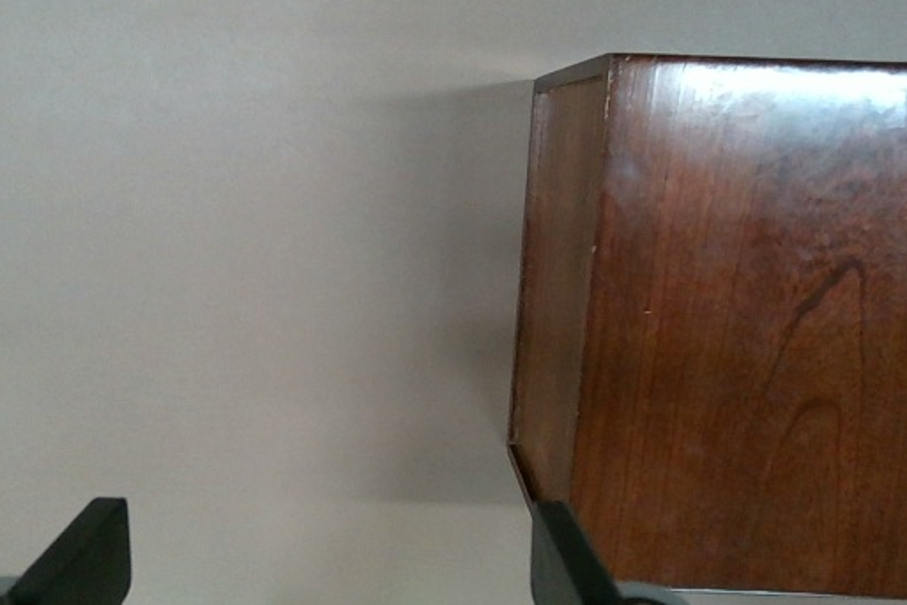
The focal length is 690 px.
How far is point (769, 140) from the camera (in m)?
0.40
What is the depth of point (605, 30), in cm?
58.5
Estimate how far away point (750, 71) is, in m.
0.39
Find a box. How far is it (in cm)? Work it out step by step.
Pixel: (741, 324)
Edges: (718, 585), (735, 60)
Size in the image = √((735 - 718)² + (585 - 60)²) = 525 px
Physical size ≈ 33.6 cm
Depth = focal length × physical size / size in the image = 690 × 33.6 / 525 = 44.2 cm
